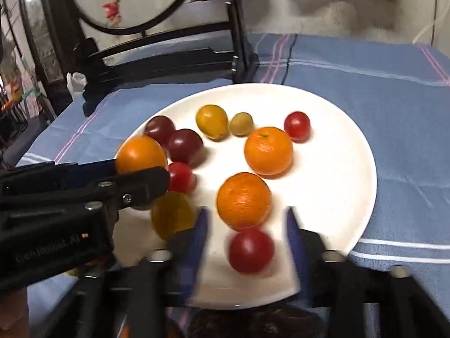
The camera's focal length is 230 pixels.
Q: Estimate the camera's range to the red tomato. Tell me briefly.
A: Close to 137 mm.
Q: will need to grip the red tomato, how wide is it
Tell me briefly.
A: About 31 mm.
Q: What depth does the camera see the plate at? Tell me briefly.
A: Roughly 202 mm from the viewpoint.
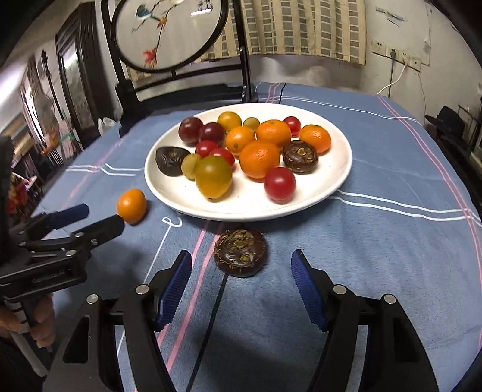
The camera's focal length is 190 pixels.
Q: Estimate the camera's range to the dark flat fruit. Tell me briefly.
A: Close to 135 mm.
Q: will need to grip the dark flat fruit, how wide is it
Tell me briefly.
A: About 42 mm.
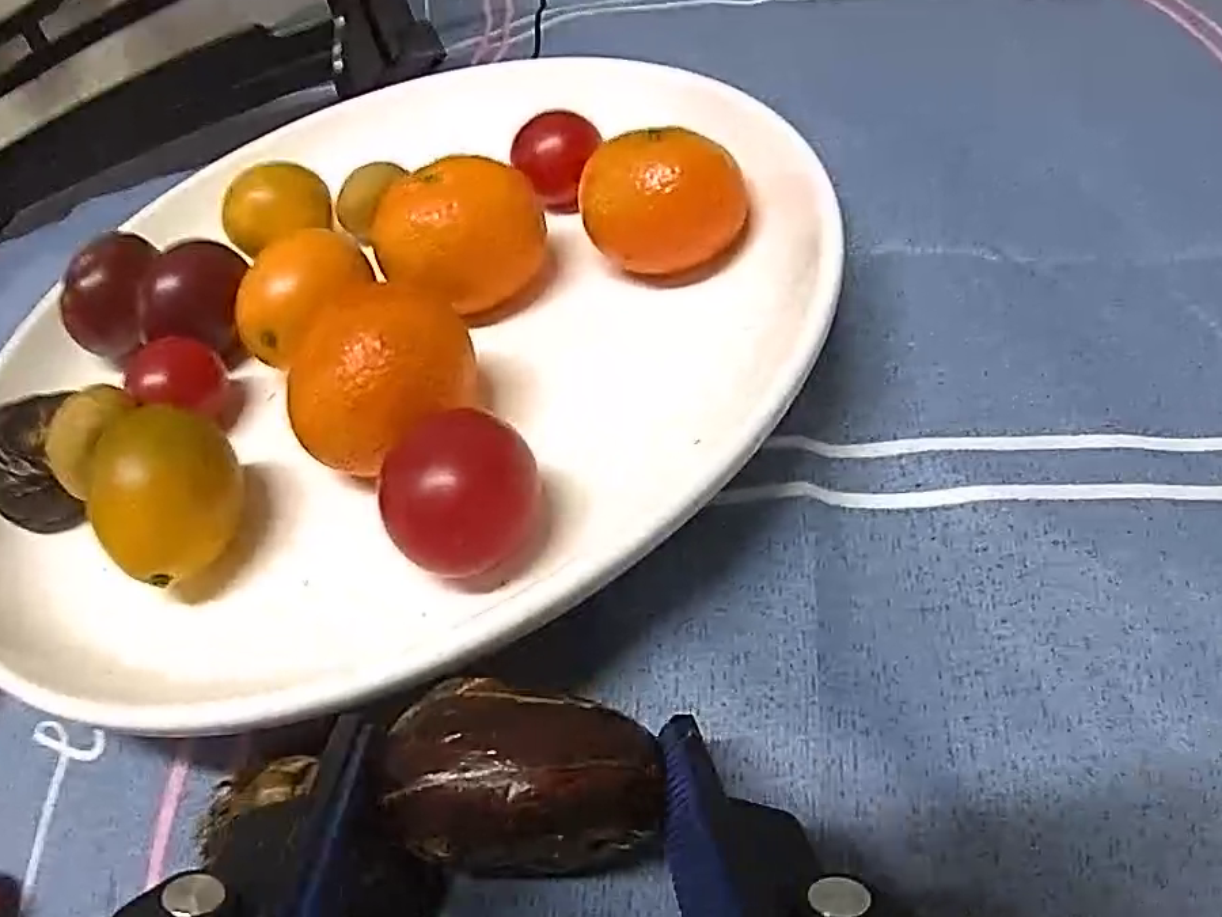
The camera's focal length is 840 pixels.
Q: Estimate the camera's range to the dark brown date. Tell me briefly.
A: Close to 106 mm.
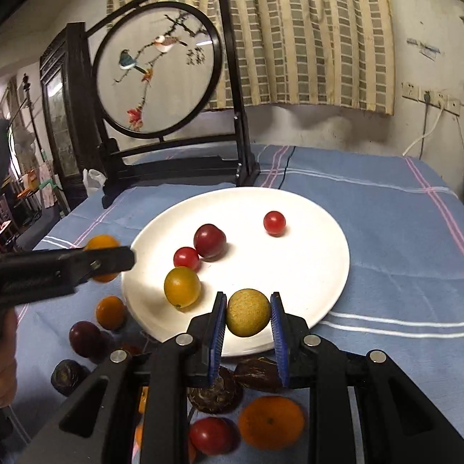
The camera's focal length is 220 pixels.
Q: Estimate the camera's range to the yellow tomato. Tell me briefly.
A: Close to 195 mm.
